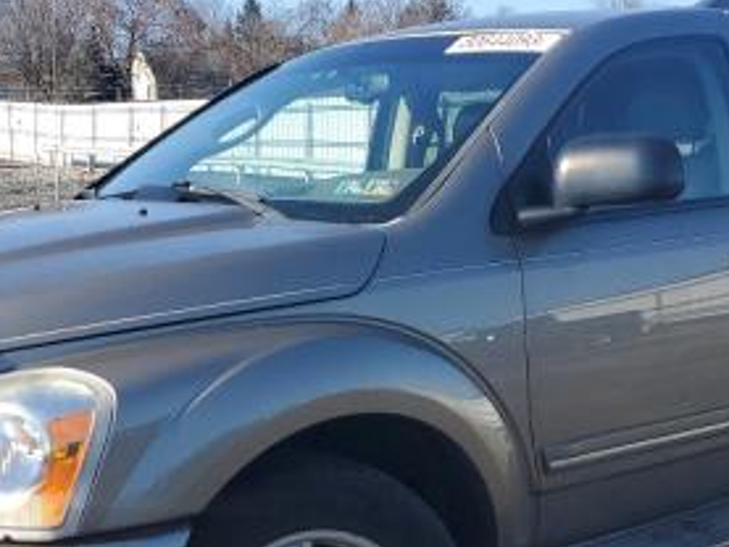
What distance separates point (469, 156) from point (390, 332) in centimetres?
61

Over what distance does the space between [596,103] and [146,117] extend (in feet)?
131

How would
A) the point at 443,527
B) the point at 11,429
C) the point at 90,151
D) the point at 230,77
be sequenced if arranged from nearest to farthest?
the point at 11,429 → the point at 443,527 → the point at 90,151 → the point at 230,77

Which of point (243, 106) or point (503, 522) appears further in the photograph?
point (243, 106)

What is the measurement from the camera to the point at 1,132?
52224 mm

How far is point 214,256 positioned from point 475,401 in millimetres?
736

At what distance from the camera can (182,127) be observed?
15.2 feet

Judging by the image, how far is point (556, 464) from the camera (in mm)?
3455

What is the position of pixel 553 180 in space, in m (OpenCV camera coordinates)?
(0.50, -0.24, 3.49)

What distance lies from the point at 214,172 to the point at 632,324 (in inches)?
52.8

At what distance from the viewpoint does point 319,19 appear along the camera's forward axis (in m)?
77.2

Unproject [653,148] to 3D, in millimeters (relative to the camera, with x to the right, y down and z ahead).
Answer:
(738, -316, 3415)

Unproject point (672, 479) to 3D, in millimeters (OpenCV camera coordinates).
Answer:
(899, 603, 3816)

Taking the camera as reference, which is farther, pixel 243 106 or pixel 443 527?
pixel 243 106

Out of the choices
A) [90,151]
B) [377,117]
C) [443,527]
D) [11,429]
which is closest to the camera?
[11,429]

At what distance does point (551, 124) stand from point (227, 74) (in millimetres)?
72643

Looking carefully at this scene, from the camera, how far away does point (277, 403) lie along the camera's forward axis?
9.42 feet

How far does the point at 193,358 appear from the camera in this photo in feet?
9.23

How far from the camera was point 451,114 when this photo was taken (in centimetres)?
376

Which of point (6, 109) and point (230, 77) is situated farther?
point (230, 77)

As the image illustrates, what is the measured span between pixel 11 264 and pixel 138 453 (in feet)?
2.26

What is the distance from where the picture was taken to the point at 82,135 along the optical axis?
1827 inches

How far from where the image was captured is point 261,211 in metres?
3.55
